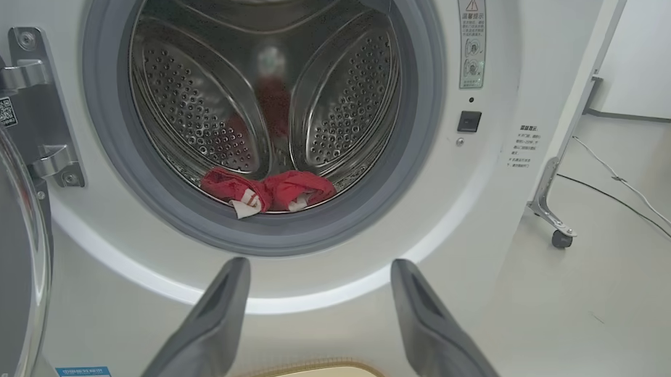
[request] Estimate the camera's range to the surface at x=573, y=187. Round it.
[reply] approx. 145 centimetres
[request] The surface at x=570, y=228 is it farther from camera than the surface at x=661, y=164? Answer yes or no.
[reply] no
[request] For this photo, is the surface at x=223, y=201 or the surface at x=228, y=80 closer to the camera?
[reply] the surface at x=223, y=201
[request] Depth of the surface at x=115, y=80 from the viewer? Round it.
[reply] approx. 29 centimetres
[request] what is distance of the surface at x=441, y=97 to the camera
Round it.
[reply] approx. 34 centimetres
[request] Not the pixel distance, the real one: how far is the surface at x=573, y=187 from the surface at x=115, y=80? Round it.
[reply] approx. 163 centimetres
